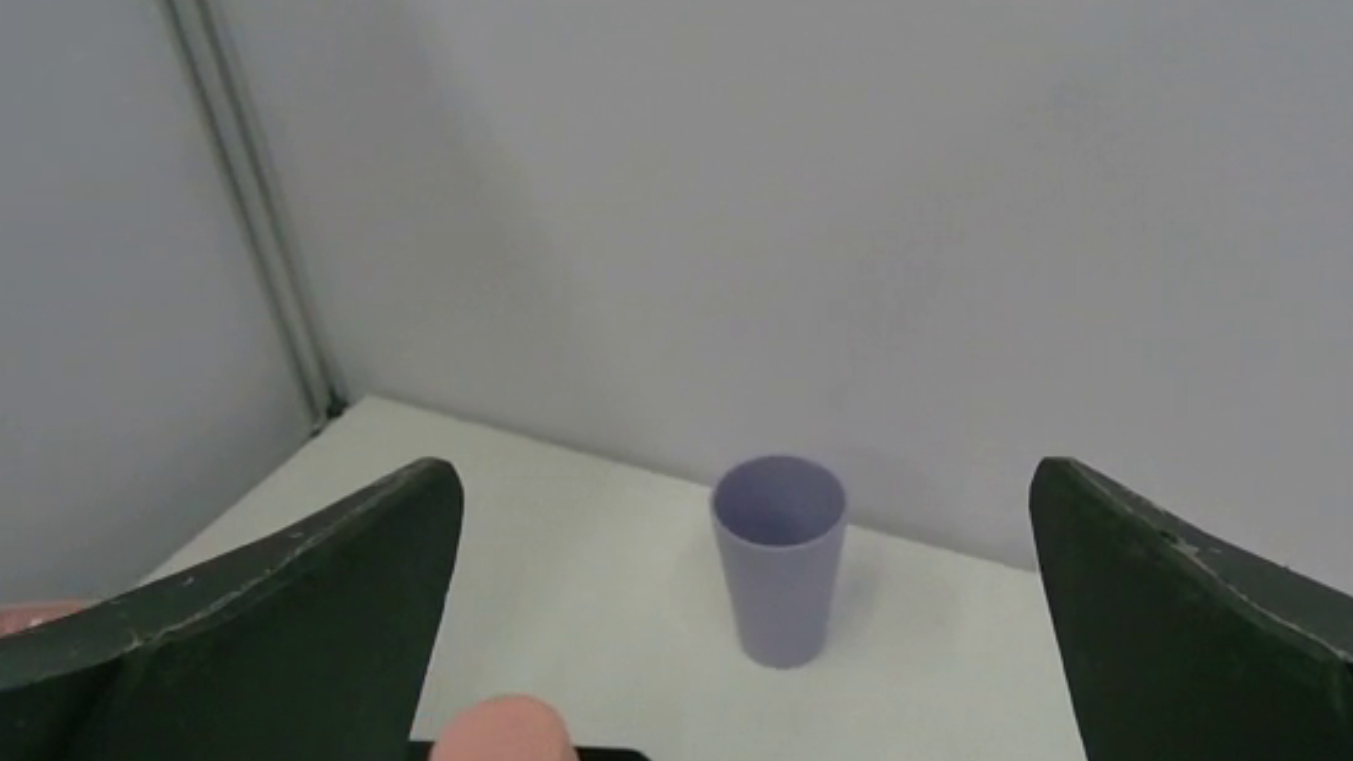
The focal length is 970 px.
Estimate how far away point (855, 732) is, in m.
0.603
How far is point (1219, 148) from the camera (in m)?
0.517
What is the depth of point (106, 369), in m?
0.728
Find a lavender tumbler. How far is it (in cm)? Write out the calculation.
Pixel: (777, 504)
Edge pixels: (779, 455), (779, 666)
Apparent size = 666 - 455 = 211 px
True size ≈ 14.1 cm
Distance from the camera = focal length × true size / apparent size = 970 × 14.1 / 211 = 64.8 cm
